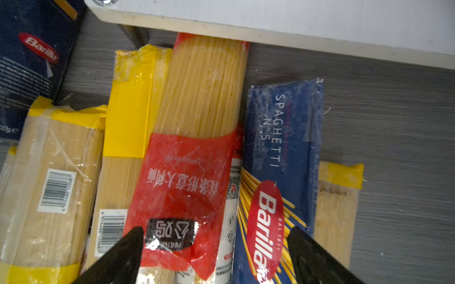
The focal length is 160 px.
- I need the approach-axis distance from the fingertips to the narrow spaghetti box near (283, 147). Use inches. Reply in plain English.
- In the pointing direction, the distance still to close between the jaws and the narrow spaghetti box near (283, 147) is 2.8 in.
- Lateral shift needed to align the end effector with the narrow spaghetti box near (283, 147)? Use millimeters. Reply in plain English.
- The side-to-side move that centers the gripper on the narrow spaghetti box near (283, 147) is 64 mm right.
